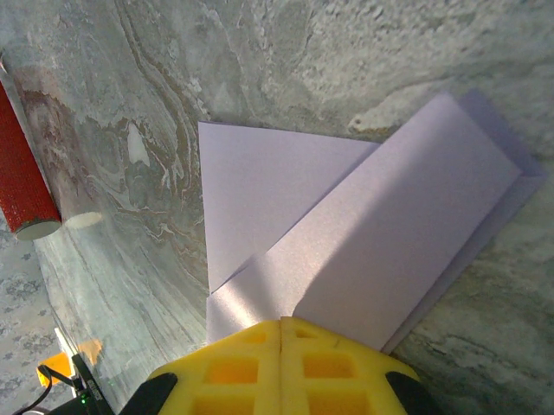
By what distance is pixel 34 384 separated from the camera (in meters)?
0.646

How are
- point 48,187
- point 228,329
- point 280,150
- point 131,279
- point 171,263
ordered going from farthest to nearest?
point 48,187 > point 131,279 > point 171,263 > point 228,329 > point 280,150

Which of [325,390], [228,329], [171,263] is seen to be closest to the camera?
[325,390]

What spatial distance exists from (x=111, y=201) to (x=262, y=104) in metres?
0.142

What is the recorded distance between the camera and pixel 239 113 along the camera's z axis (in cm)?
8.8

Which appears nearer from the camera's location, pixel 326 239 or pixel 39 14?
pixel 326 239

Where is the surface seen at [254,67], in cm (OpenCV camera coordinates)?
(-0.6, -3.3, 8.0)

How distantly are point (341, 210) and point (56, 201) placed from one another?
330 mm

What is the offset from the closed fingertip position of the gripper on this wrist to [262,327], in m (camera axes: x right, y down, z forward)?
(-0.005, -0.005, -0.009)

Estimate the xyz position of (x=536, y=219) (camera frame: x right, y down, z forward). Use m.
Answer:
(0.036, 0.002, 0.046)

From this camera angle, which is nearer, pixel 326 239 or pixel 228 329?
pixel 326 239

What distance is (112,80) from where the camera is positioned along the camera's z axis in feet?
0.483

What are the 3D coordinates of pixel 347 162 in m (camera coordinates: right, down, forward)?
(0.014, -0.009, 0.067)

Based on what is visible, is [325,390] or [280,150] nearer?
[325,390]

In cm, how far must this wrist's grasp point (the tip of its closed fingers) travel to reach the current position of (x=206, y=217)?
4.5

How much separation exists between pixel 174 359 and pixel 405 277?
0.151 metres

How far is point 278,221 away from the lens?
8.6 centimetres

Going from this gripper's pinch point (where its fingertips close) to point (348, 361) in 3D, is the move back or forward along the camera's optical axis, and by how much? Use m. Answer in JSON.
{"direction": "back", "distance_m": 0.023}

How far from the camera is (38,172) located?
32.4cm

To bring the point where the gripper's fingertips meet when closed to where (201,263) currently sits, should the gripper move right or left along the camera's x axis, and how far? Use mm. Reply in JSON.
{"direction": "left", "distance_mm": 29}

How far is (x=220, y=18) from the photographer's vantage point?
85mm

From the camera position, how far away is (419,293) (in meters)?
0.062

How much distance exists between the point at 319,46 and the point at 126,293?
198 millimetres

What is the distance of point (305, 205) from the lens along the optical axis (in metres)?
0.078

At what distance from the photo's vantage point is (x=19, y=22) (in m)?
0.252

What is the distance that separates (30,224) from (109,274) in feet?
0.409

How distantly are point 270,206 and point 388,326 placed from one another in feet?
0.129
